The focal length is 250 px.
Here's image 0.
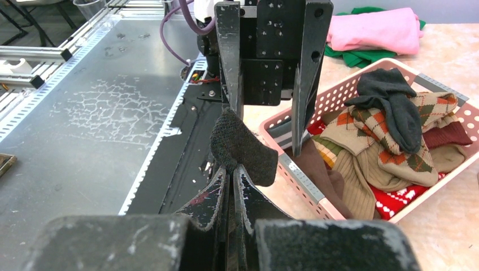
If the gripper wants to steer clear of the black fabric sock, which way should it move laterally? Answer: left
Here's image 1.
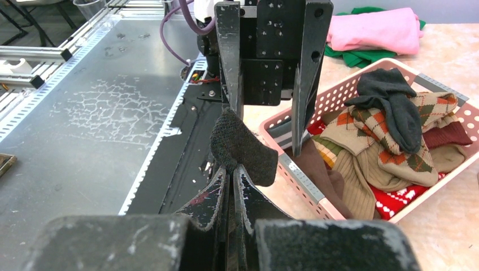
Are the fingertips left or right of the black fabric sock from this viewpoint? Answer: left
